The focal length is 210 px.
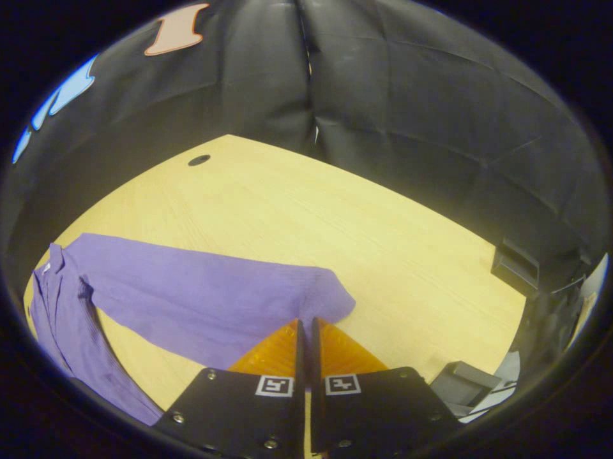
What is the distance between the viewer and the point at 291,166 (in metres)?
0.32

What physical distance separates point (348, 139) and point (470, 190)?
358 millimetres

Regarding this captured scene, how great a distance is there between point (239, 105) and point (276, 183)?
1.288 ft

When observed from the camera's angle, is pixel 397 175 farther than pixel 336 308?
Yes

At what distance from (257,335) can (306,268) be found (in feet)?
0.25

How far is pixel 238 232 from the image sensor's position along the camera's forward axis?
21.2 centimetres

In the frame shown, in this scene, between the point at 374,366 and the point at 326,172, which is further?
the point at 326,172

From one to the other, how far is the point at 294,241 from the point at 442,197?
17.93 inches

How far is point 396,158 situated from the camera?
466 millimetres

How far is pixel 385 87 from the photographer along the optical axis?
0.34 meters

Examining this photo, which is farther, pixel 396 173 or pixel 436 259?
pixel 396 173

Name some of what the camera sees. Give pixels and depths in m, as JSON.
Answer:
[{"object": "light wooden table", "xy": [292, 210], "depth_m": 0.234}, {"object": "long purple sleeve", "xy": [203, 296], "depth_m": 0.154}]

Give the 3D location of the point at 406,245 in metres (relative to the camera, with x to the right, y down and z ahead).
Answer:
(0.101, 0.018, 0.189)

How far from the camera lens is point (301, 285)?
0.16 m

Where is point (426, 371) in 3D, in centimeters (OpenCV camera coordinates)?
(9.3, 12.3, 9.8)

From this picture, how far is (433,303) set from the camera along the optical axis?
5.55 inches

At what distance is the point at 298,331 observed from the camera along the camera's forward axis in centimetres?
11.8

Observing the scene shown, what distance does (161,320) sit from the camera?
0.435 ft
